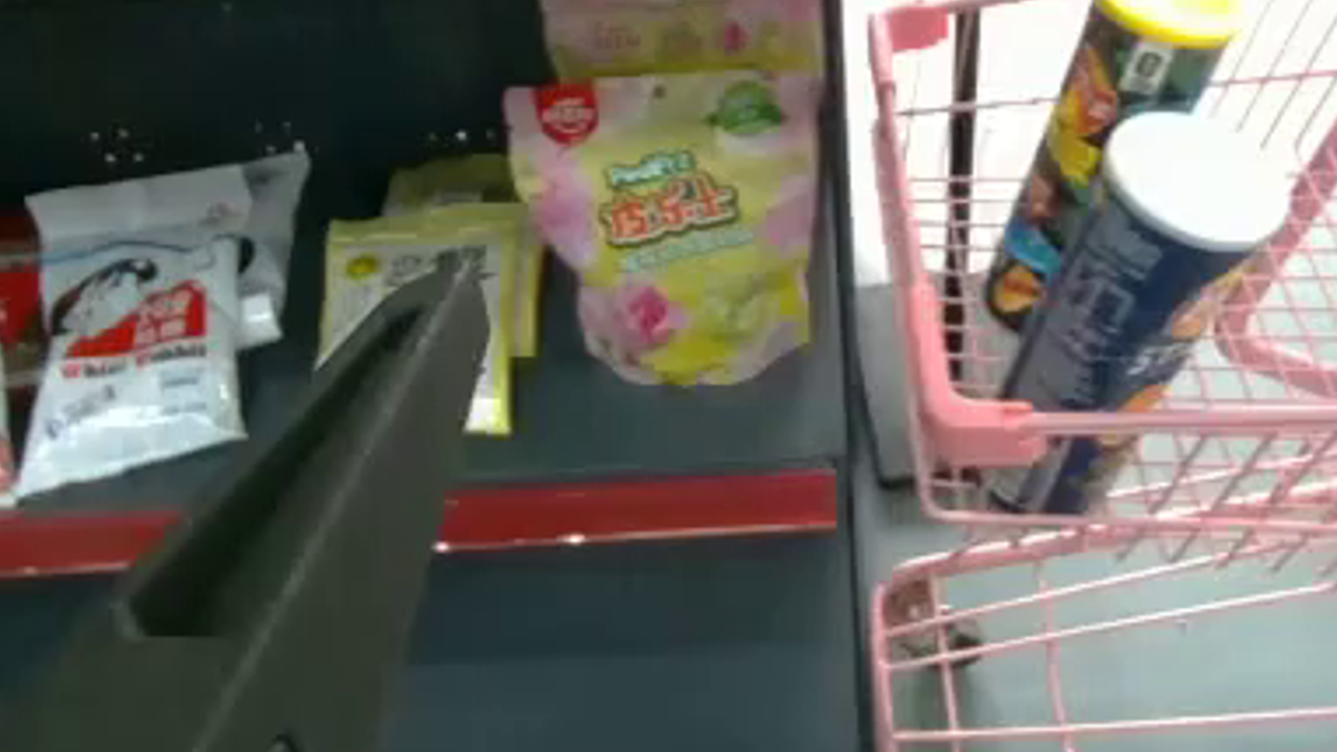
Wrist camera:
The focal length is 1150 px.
The real-world width of the white lid at pixel (x=1198, y=183) is close to 6.5 cm.
Comparing the white lid at pixel (x=1198, y=183) with the yellow lid at pixel (x=1174, y=8), the object at greater depth is the yellow lid.
